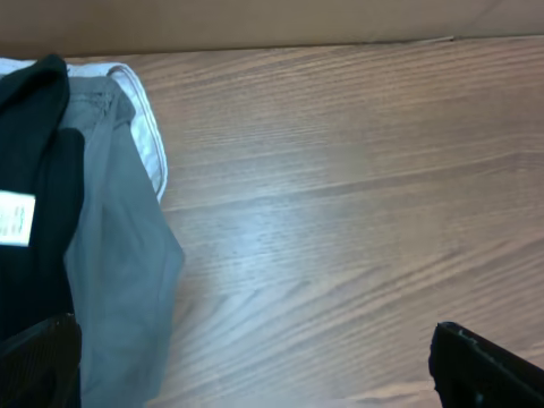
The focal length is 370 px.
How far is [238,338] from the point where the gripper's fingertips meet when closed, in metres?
0.272

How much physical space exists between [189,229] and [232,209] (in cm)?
4.7

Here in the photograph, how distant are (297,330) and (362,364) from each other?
7.7cm

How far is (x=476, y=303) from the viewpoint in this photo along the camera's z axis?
0.420 meters

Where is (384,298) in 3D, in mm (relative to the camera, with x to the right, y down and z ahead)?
(119, 100, 393)

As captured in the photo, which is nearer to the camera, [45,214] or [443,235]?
[45,214]

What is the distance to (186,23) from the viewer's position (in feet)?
1.116

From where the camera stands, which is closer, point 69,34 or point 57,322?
point 57,322

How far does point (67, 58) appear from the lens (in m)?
0.351

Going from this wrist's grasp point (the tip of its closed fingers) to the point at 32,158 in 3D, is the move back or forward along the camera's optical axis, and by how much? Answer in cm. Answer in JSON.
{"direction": "forward", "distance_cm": 9.7}

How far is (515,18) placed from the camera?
0.469 m

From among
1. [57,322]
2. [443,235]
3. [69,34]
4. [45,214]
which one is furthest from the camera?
[443,235]

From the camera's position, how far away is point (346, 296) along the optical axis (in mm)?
383

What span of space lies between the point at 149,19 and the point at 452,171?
36.5cm

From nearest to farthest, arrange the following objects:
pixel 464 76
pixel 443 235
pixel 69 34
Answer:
pixel 69 34 < pixel 443 235 < pixel 464 76

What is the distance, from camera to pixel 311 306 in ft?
1.219

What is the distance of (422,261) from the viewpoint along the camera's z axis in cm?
41.1

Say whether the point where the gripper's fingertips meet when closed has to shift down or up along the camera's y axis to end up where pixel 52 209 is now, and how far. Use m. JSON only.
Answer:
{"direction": "up", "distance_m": 0.031}

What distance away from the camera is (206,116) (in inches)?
14.82

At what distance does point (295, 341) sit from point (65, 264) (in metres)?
0.230

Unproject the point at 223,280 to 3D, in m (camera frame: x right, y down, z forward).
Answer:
(-0.047, 0.074, 0.354)

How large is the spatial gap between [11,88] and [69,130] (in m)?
0.040

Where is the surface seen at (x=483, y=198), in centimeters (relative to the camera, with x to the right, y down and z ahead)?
(25.0, -0.6, 44.5)

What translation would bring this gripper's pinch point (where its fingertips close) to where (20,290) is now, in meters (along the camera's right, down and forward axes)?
(-0.127, 0.012, 0.092)

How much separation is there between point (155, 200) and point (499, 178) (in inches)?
16.02

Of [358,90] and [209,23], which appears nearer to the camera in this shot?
[209,23]

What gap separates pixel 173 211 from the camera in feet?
1.157
